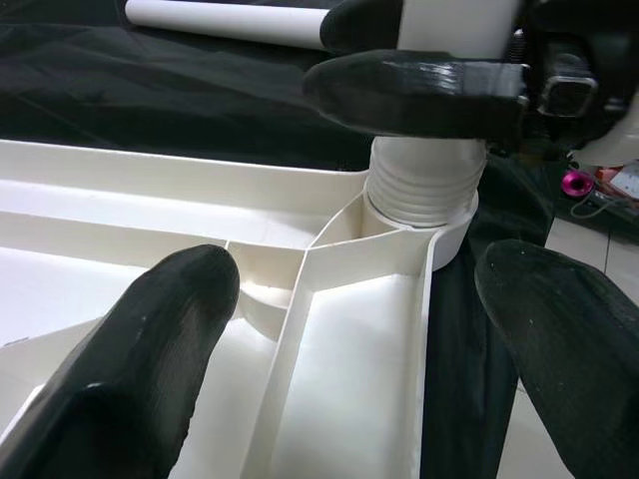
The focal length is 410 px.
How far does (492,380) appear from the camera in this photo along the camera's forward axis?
0.170 m

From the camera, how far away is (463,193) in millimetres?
176

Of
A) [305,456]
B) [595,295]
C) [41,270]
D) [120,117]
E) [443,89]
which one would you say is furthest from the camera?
[120,117]

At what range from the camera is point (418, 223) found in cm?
18.2

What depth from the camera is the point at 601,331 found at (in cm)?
6.3

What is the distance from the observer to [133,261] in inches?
8.00

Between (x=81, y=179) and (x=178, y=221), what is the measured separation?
66 mm

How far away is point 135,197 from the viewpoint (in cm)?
23.0

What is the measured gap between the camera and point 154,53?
1.145ft

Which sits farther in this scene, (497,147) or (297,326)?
(297,326)

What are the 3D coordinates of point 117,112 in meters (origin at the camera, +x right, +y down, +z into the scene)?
(-0.144, -0.089, 0.288)

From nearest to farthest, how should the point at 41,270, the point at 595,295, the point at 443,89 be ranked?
the point at 595,295 < the point at 443,89 < the point at 41,270

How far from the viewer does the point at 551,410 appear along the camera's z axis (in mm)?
72

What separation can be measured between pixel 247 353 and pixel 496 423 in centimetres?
10.5

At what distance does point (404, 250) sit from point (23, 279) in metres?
0.188

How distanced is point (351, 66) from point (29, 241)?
19.1 cm

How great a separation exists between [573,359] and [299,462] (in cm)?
10.5

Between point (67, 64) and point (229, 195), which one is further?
point (67, 64)

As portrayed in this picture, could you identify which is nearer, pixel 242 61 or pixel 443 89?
pixel 443 89

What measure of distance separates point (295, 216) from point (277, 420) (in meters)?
0.106

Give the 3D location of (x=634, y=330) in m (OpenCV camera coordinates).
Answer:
(0.049, 0.015, 0.062)

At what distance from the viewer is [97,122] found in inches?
11.07

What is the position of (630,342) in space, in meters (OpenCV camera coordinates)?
(0.047, 0.016, 0.061)
